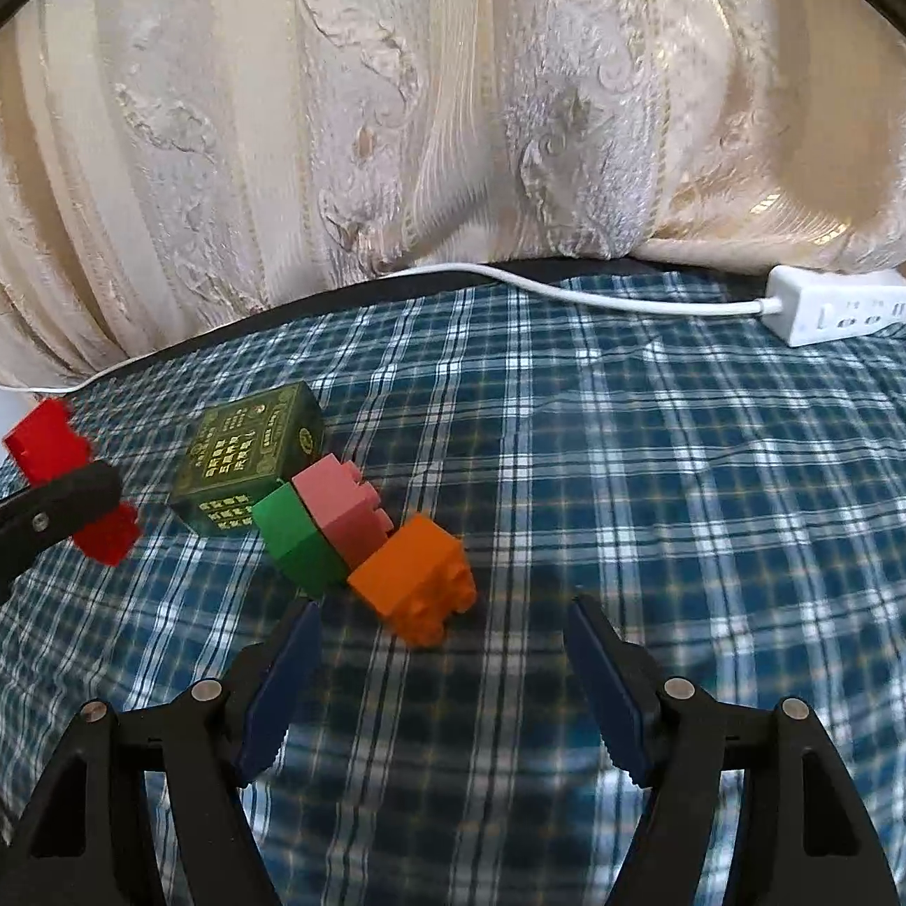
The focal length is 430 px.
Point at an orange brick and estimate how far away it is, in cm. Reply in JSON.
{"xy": [416, 578], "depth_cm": 12.2}
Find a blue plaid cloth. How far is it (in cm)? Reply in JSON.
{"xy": [723, 522], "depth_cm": 14.0}
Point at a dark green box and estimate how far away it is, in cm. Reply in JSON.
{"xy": [248, 459], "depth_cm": 17.4}
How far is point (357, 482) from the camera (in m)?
0.157
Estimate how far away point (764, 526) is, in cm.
13.4
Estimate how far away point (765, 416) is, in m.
0.166
